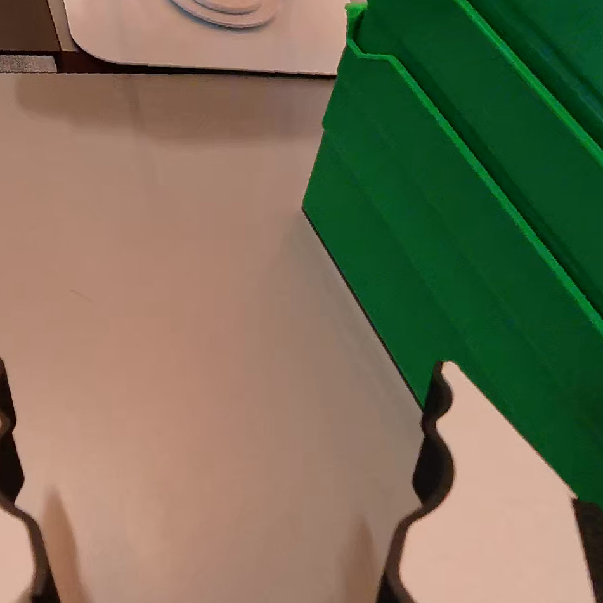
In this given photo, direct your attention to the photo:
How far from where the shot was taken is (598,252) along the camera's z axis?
177 mm

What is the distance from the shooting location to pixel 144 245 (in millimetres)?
270

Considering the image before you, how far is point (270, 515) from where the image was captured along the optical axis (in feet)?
0.67

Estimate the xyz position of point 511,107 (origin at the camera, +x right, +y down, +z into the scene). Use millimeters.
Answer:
(64, -58, 194)

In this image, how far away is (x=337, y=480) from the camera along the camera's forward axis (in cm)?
22.6

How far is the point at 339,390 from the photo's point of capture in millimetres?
256

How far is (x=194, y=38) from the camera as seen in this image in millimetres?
386

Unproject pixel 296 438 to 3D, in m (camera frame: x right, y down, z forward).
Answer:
(-0.003, 0.065, 0.231)

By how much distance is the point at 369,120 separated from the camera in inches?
9.93

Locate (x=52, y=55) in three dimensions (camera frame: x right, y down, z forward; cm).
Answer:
(-16.0, -15.0, 33.9)

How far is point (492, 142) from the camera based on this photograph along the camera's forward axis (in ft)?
0.67

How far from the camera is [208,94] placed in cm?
36.2
